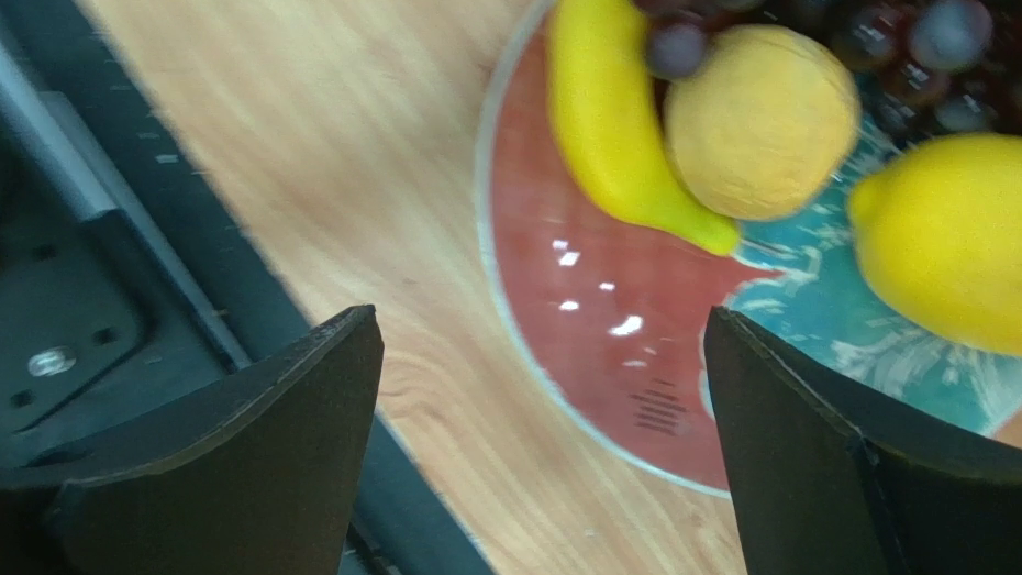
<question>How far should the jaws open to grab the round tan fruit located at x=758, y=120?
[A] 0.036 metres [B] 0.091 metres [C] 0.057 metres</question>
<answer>C</answer>
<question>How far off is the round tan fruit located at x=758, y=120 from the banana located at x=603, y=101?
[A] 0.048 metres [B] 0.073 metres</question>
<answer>A</answer>
